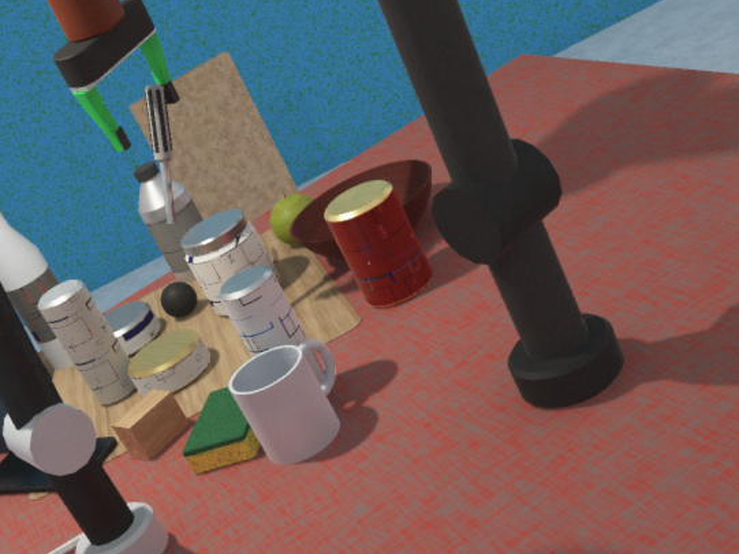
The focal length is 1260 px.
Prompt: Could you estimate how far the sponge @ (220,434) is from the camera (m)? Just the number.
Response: 1.12

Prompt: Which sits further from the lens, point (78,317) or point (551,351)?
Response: point (78,317)

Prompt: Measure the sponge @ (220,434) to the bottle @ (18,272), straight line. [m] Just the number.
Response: 0.45

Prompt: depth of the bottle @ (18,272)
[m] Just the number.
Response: 1.44

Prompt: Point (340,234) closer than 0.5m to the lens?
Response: No.

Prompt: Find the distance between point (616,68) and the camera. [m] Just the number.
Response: 1.57

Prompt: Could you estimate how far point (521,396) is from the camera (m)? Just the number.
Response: 1.01

